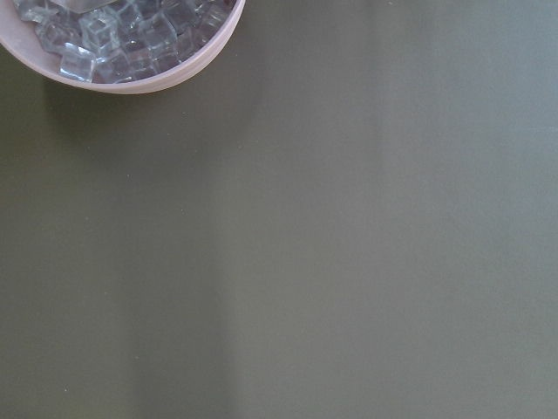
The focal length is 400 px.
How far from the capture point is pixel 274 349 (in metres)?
0.361

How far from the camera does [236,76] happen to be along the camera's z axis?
0.363 meters

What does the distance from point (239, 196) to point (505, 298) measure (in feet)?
0.837

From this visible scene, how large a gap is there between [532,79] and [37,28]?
16.48 inches

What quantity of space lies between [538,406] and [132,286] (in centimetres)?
37.9

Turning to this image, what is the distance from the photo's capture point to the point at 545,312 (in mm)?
361

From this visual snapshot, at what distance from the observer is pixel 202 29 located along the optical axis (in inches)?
11.88

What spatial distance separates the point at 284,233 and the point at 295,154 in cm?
7.1

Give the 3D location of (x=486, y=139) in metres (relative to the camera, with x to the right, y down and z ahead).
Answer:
(0.185, -0.062, 0.362)

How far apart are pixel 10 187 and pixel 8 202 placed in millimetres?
14

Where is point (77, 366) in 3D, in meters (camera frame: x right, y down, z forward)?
(-0.182, 0.142, 0.361)

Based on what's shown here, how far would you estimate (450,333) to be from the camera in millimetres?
360

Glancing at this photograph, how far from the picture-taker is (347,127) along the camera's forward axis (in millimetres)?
363

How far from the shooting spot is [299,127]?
0.363 m

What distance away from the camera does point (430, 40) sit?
363mm

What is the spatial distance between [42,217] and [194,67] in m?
0.203

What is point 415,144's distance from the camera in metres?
0.362

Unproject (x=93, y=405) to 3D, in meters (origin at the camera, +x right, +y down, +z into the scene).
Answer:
(-0.167, 0.177, 0.361)
